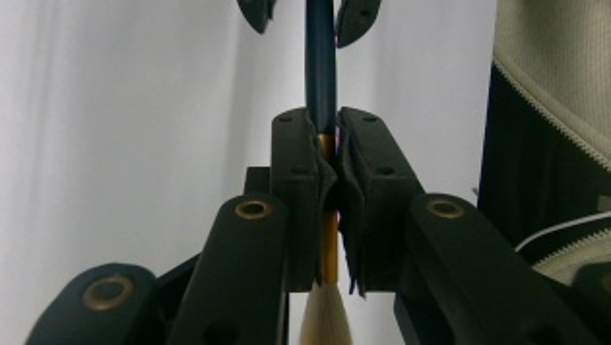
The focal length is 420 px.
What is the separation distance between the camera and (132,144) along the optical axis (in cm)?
18.0

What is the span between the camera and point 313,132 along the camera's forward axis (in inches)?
3.68

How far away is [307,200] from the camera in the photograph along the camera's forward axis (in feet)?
0.26

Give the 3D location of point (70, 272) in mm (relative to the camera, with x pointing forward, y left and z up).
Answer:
(178, 101, -43)

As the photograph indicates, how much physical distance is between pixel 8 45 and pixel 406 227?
0.19 meters

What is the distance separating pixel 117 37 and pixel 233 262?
0.15 metres

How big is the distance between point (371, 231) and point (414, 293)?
14 mm

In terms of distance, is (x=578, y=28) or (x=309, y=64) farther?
(x=578, y=28)

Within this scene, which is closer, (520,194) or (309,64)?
(309,64)

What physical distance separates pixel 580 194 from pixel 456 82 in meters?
0.09

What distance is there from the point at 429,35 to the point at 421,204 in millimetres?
140

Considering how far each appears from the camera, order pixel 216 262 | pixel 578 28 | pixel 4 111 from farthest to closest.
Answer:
pixel 578 28, pixel 4 111, pixel 216 262

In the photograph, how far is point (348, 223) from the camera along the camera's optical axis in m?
0.09

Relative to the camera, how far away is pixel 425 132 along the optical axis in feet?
0.63

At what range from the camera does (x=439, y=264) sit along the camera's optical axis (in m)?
0.06

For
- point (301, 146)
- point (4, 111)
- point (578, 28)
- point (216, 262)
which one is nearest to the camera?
point (216, 262)

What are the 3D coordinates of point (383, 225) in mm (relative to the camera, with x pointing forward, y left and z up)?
(81, -15, -10)

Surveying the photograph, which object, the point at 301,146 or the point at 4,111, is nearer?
the point at 301,146

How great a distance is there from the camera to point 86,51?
0.18m

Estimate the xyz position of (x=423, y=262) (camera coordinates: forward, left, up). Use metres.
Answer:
(0.068, -0.019, -0.014)

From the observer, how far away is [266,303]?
0.06 m

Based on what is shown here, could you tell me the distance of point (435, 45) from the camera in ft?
0.63

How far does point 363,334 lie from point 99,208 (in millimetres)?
128
